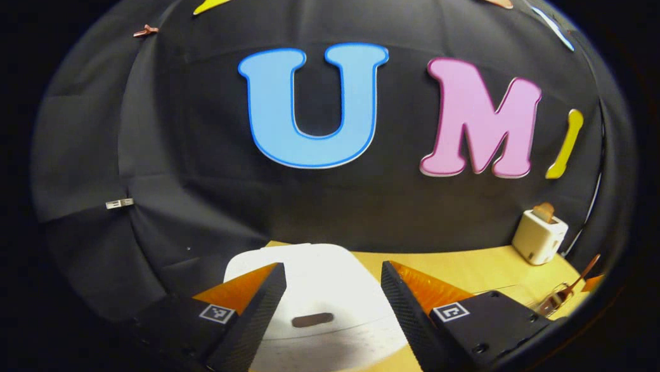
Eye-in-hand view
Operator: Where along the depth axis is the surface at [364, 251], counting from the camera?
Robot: 0.618 meters
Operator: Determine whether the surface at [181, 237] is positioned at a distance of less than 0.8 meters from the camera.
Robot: yes
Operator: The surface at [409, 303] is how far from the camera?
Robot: 0.084 meters
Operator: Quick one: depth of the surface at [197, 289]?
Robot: 0.565 meters
